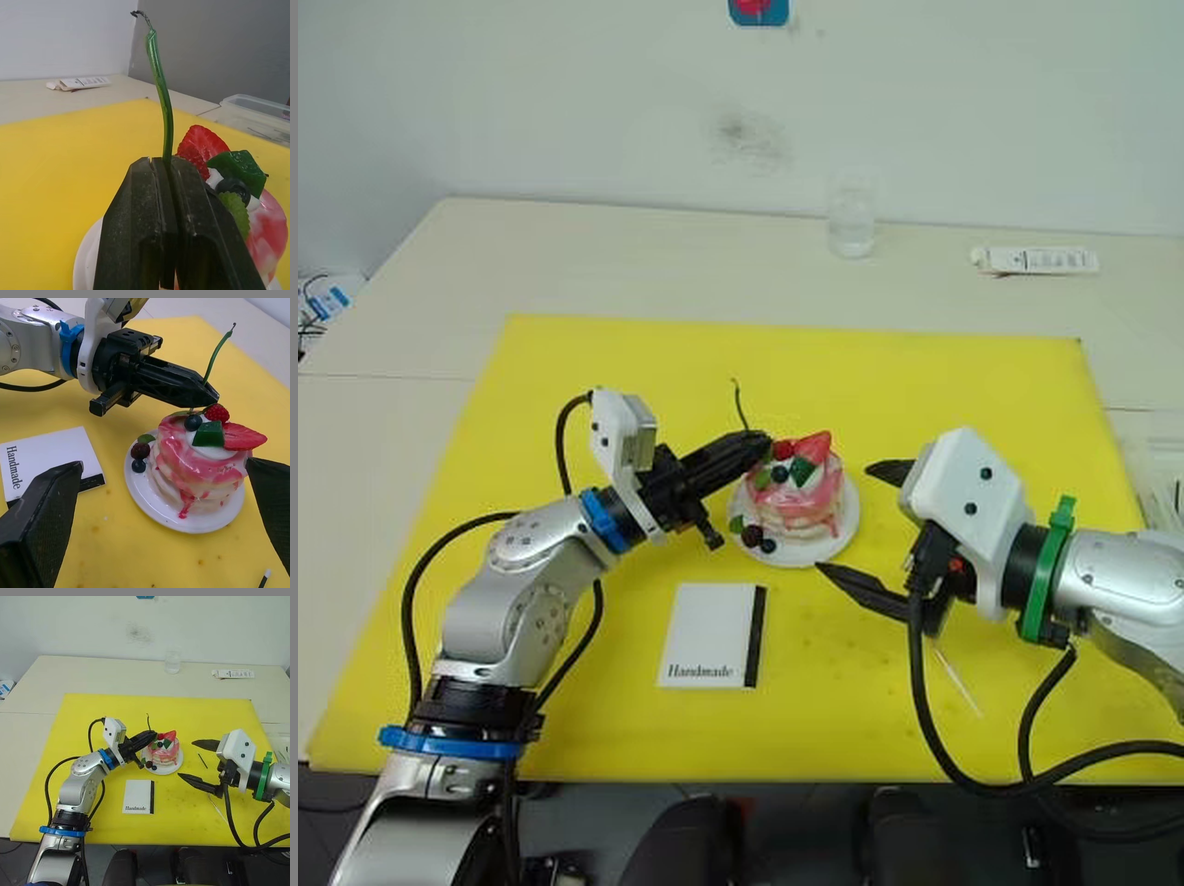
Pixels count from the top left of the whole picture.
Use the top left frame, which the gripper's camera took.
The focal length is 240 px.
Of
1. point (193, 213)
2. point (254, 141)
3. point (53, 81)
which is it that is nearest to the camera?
point (193, 213)

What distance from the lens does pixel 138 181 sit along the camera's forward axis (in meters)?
0.070

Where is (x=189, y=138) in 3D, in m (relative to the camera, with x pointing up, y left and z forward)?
(0.003, -0.023, 0.129)

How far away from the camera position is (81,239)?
0.166 m

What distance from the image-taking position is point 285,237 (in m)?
0.110

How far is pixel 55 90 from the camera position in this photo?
0.535 meters

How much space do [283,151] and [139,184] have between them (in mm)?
377

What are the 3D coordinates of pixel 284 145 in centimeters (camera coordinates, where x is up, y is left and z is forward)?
(0.0, -24.1, 41.8)

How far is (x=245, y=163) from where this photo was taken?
10.6cm

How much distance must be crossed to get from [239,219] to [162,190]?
0.031m

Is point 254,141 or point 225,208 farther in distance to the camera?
point 254,141

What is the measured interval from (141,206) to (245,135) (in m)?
0.390

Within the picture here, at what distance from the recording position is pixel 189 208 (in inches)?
2.42

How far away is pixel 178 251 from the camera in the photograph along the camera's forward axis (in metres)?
0.061

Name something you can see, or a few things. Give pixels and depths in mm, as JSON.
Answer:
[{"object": "thin curved greenish candle", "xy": [166, 115], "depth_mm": 89}]

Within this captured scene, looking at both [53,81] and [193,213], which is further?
[53,81]

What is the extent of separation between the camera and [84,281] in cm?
12.9
